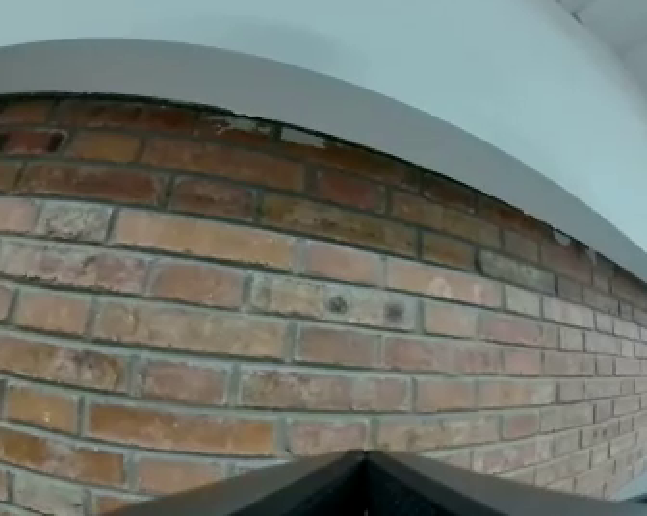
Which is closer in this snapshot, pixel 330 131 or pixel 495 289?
pixel 330 131

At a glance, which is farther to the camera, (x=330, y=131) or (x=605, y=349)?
(x=605, y=349)

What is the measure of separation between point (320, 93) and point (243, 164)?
0.445 ft

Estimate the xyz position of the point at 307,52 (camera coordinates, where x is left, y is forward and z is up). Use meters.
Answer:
(0.023, 0.298, 0.225)

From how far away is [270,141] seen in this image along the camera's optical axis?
0.407 m

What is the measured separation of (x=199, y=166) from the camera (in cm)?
37.3

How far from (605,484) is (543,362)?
18.49 inches

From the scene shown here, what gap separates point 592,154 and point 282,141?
604 millimetres

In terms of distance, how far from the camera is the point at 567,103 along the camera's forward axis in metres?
0.484

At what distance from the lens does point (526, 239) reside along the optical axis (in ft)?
1.611

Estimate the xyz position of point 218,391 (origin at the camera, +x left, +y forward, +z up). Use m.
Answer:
(0.121, 0.297, -0.144)

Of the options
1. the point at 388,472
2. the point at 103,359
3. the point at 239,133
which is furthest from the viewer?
the point at 239,133

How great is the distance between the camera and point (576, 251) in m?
0.538

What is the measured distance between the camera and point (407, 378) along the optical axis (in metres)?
0.352

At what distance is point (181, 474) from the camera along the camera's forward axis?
256mm

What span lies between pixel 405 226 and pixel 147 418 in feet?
1.358

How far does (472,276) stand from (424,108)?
26.3cm

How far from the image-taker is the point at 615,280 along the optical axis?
1.875 feet

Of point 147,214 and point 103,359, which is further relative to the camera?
point 147,214

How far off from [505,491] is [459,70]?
1.602 feet

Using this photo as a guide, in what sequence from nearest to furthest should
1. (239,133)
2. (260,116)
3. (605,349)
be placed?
(260,116) < (239,133) < (605,349)

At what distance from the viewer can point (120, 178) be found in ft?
1.130

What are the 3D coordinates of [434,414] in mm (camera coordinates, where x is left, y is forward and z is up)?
(-151, 343, -216)
